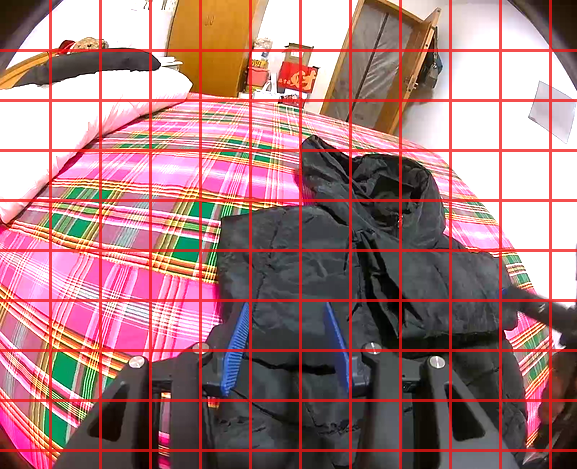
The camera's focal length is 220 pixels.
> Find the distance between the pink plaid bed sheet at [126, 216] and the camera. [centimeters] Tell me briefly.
About 27.9cm from the camera.
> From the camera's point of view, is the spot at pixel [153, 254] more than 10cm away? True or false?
True.
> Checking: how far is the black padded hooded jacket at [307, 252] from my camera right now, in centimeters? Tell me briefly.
22.2cm from the camera.
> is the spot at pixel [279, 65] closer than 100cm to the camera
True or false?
False.
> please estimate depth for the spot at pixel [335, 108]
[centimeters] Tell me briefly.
Maybe 256.8cm.
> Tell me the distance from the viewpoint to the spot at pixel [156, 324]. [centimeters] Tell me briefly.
Roughly 19.7cm from the viewpoint.
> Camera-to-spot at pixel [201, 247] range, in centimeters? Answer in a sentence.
Its depth is about 27.9cm.
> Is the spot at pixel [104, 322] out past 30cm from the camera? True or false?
False.
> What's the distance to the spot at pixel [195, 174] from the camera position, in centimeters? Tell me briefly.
Roughly 38.2cm from the viewpoint.
